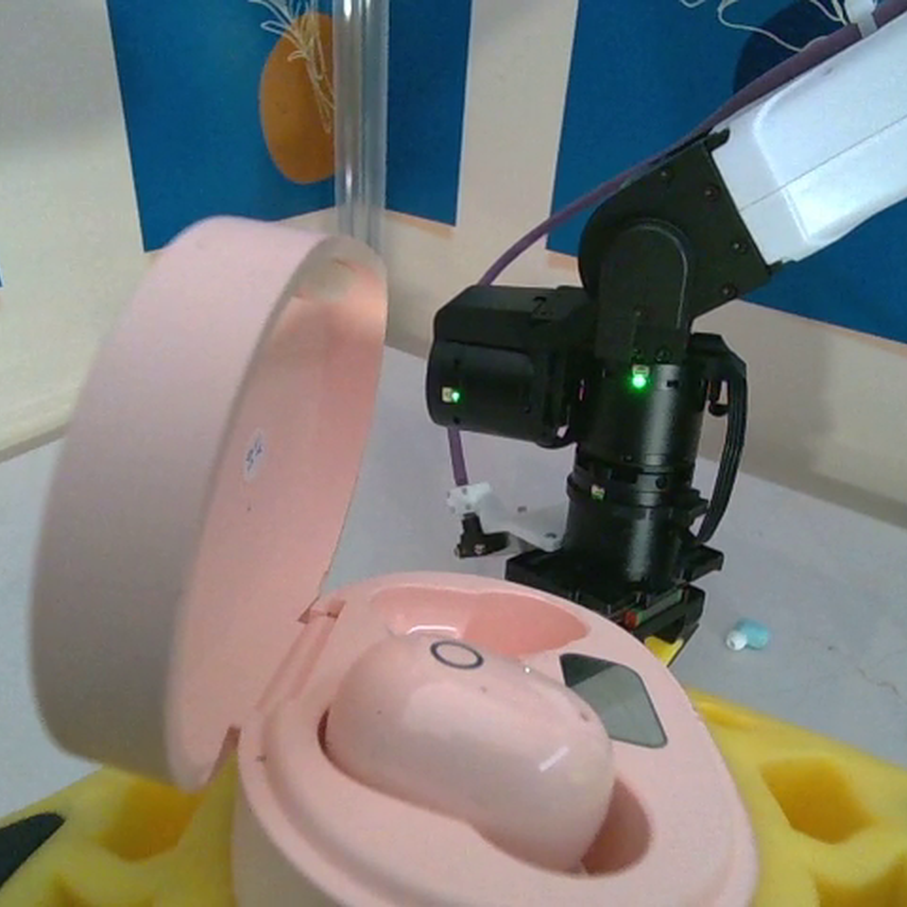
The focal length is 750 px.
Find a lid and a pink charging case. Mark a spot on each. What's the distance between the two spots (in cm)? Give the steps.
Lid: at (208, 463), depth ≈ 4.9 cm
Pink charging case: at (205, 669), depth ≈ 5.9 cm
Difference in the image plane ≈ 1.7 cm
Depth difference = 5.9 − 4.9 = 1.0 cm
Distance = √(difference in the image plane² + depth difference²) = √(1.7² + 1.0²) = 2.0 cm
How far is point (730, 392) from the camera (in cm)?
32.7
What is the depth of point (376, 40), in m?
0.765
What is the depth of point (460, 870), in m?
0.047
